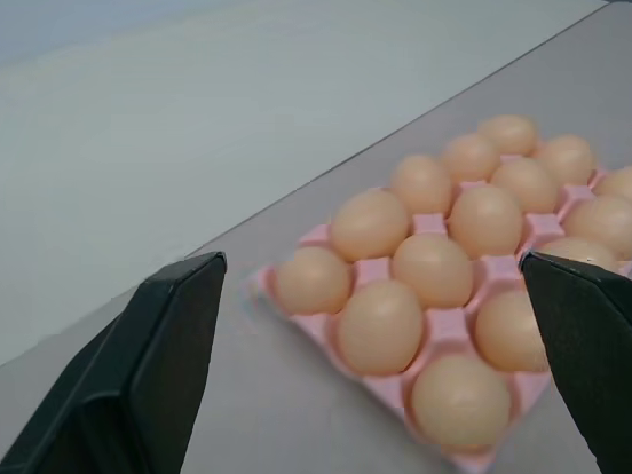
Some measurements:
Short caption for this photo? Eggs in a pink tray
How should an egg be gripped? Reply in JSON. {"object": "egg", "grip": "gentle, around the sides", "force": "low", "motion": "lift slowly straight out of the tray", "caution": "shell may crack"}
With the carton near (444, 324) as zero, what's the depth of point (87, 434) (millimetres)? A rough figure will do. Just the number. -135
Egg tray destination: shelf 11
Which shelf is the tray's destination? Shelf 11
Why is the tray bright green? The tray isn't green; it's pink.
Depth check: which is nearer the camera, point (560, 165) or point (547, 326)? point (547, 326)
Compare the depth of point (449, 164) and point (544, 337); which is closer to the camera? point (544, 337)
